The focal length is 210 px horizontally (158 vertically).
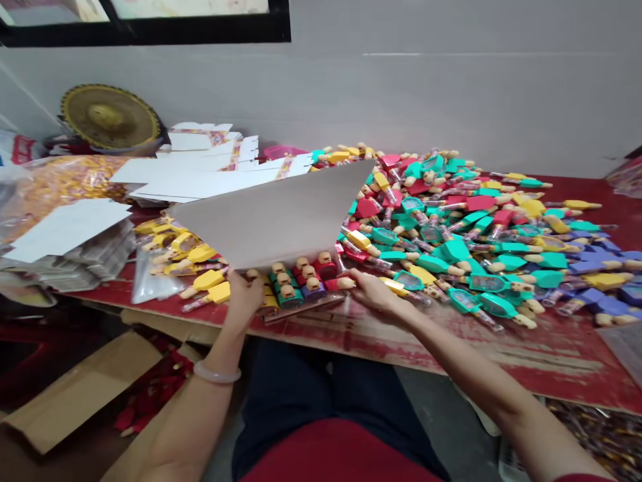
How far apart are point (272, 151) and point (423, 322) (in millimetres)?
1134

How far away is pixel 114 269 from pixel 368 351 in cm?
74.9

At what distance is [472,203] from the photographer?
0.64 metres

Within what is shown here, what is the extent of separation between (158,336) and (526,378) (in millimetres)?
1255

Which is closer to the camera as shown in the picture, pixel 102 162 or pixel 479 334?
pixel 479 334

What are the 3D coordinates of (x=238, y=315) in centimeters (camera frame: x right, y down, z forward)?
(-12.8, 15.1, 31.8)

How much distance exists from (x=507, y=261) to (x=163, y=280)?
0.93 m

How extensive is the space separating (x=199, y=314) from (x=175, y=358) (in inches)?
26.64

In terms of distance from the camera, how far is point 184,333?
0.70m

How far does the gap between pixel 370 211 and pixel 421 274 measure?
280mm

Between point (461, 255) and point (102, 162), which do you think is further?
point (102, 162)

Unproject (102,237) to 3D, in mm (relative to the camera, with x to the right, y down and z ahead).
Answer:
(-602, -14, 553)

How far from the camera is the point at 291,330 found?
49.4cm

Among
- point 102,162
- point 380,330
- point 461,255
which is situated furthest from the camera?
point 102,162

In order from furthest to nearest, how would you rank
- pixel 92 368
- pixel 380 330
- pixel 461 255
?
pixel 92 368 → pixel 461 255 → pixel 380 330

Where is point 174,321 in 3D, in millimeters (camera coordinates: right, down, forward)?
(-498, 363, 692)

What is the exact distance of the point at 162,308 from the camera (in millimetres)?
532

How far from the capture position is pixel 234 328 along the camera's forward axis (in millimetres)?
308

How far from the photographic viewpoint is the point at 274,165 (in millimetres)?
734

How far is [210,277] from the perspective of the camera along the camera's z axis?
1.857ft

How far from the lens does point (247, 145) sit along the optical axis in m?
0.84

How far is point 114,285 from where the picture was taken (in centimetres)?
57.7
